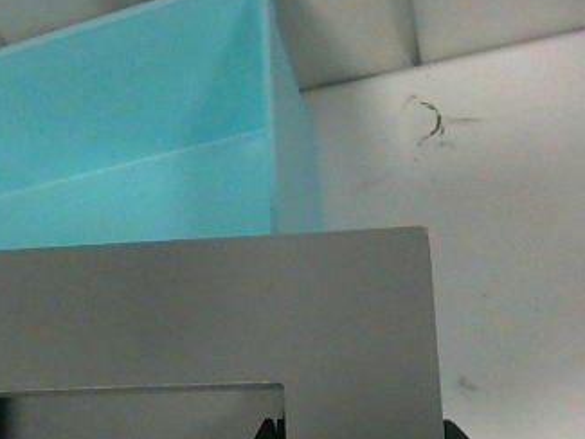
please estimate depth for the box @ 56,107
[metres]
0.383 metres
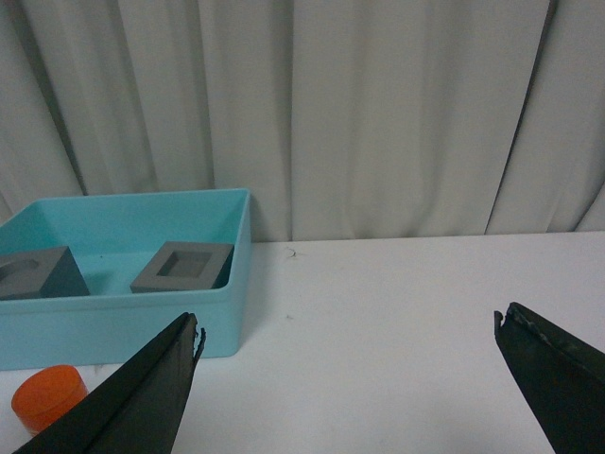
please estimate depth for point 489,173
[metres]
0.550 metres
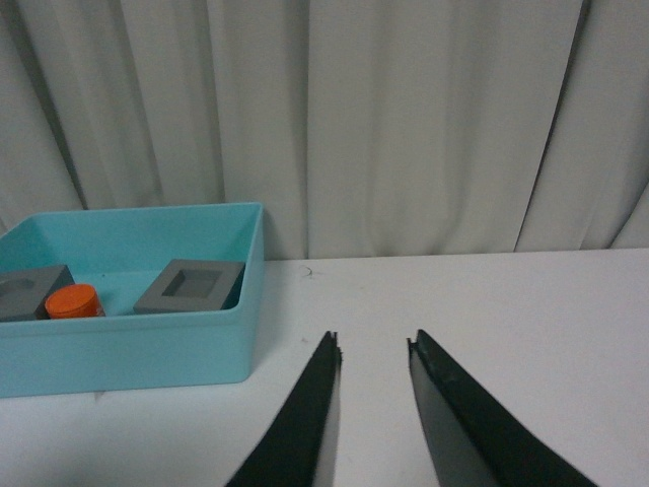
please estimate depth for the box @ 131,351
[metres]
0.377 metres
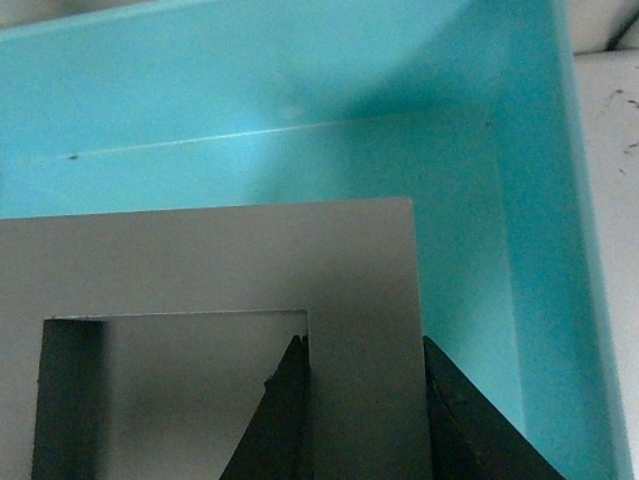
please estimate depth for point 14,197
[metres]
0.308 metres
